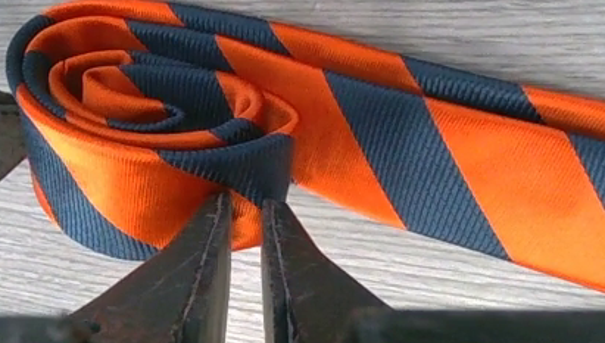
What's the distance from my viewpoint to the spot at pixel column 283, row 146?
Depth: 0.141 m.
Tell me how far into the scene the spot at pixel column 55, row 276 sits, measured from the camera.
Estimated at 0.230 m.
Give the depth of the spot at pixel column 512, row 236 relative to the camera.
Depth: 0.150 m.
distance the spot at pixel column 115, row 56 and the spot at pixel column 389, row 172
Somewhere around 0.075 m.
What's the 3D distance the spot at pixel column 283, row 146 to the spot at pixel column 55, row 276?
It comes to 0.131 m.
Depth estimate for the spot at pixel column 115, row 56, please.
Depth: 0.159 m.
